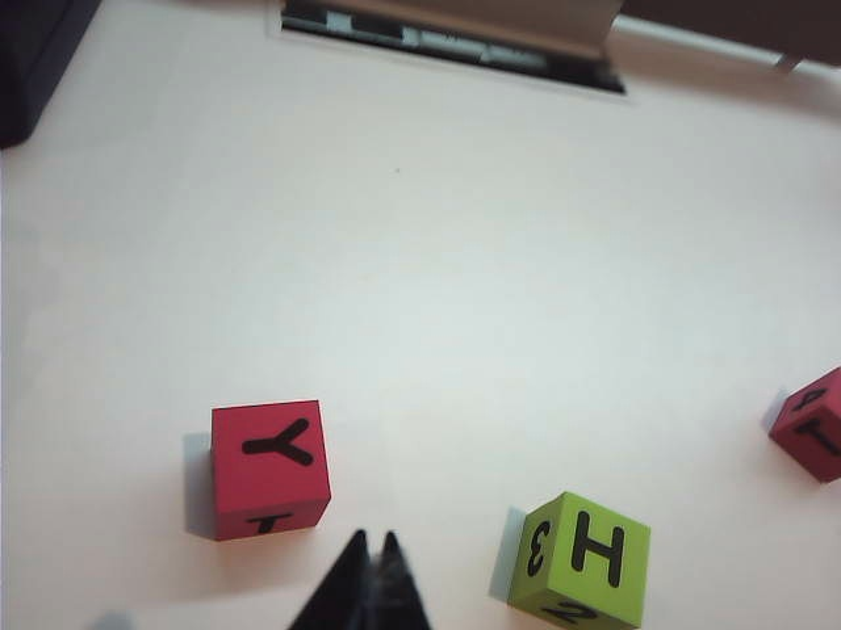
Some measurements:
**Question:** Do I correct left or right to get aligned with the red block @ x=270, y=458?
**Answer:** left

**Question:** In the wrist camera's image, what's the vertical gap between the green block @ x=582, y=558 and the gripper's pointing direction? In metres, please. A rough figure will do.
**Answer:** down 0.17

**Question:** how far till the fingertips are even with the red block @ x=270, y=458
In metres, please. A rough figure will do. Just the number.
**Answer:** 0.14

**Question:** Please estimate how far the green block @ x=582, y=558 lies ahead of the gripper tips along its pointing axis. In metres, please. A rough figure will do. Just the number.
**Answer:** 0.14

**Question:** Which way is the green block @ x=582, y=558, left or right of the gripper jaws?
**Answer:** right

